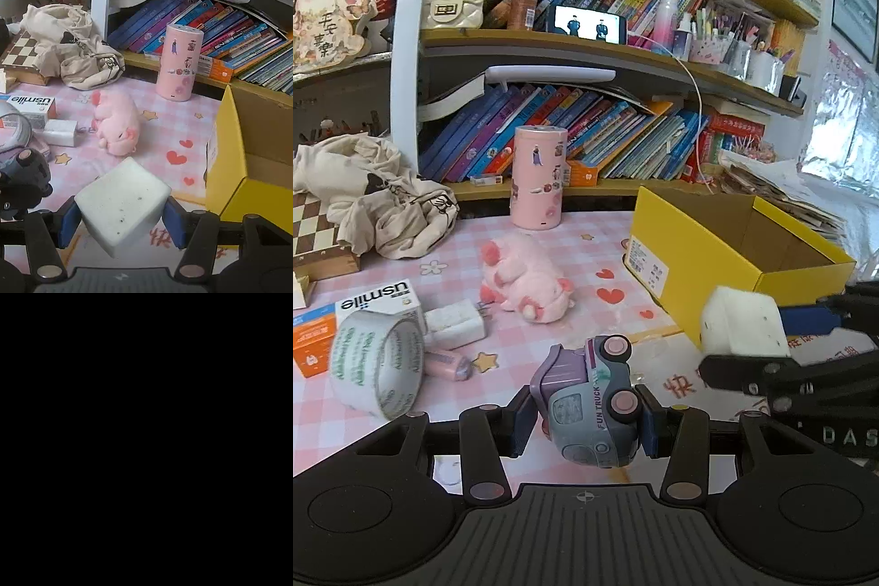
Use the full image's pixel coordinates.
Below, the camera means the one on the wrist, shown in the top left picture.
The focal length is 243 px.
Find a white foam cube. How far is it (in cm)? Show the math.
Location: (122, 203)
Opposite edges: (99, 177), (148, 231)
Span in the image = √((148 − 99)² + (231 − 177)²) = 73 px
Actual span ≈ 4.2 cm
Distance from the camera = focal length × actual span ÷ span in the image = 243 × 4.2 ÷ 73 = 14.0 cm
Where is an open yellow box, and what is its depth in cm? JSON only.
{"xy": [291, 174], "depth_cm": 37.2}
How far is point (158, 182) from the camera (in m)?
0.14
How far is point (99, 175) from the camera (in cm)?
34.2
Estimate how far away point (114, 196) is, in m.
0.13
